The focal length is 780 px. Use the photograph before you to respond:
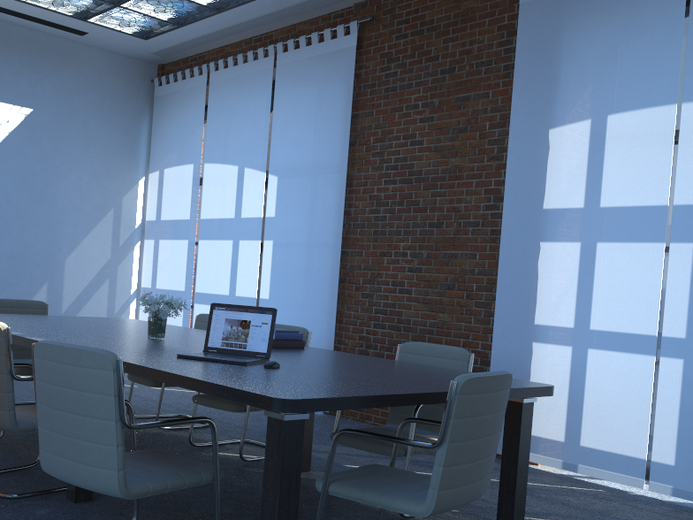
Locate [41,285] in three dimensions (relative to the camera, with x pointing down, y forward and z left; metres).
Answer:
(0.30, 9.40, 3.69)

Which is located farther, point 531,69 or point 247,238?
point 247,238

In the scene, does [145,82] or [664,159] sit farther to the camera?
[145,82]

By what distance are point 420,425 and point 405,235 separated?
2642mm

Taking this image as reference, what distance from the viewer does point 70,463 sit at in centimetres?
301

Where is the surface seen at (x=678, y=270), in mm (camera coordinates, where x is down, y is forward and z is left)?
(70, 5191, -2176)

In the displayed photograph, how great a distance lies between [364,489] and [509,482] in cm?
104

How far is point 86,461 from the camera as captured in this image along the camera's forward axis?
9.69 ft

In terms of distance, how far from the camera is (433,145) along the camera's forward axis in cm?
690

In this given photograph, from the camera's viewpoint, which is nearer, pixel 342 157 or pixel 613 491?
pixel 613 491

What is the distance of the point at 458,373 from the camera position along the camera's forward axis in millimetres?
4194

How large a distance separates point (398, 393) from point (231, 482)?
1.96 meters

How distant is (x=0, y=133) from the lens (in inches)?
356

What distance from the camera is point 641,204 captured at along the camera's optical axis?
17.8 ft

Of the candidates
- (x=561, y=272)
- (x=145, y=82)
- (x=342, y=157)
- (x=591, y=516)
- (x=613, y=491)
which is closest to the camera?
(x=591, y=516)

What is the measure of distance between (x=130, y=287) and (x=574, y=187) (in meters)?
6.37

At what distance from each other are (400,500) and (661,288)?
3541mm

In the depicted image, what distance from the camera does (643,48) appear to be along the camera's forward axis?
217 inches

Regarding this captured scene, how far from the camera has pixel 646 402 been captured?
17.2 feet

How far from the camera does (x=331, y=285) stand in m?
7.58

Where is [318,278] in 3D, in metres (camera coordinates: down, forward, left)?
(0.18, 7.72, 0.28)

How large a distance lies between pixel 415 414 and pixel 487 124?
3122 mm

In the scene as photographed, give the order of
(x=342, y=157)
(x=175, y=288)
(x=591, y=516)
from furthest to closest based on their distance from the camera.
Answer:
(x=175, y=288), (x=342, y=157), (x=591, y=516)
